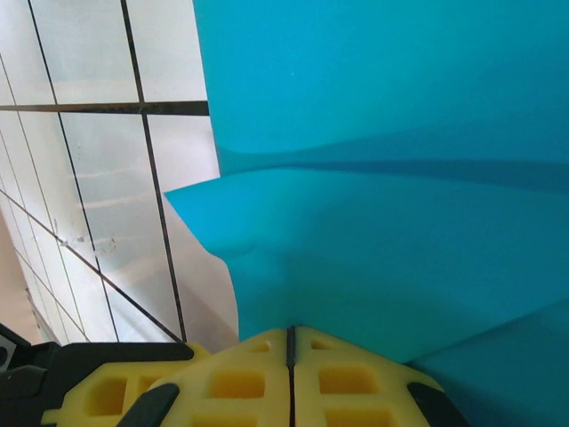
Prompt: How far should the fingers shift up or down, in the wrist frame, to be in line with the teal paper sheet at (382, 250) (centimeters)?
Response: up by 3.7 cm

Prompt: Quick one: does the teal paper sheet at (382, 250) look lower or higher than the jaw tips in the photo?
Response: higher

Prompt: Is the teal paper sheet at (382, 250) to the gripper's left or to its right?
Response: right

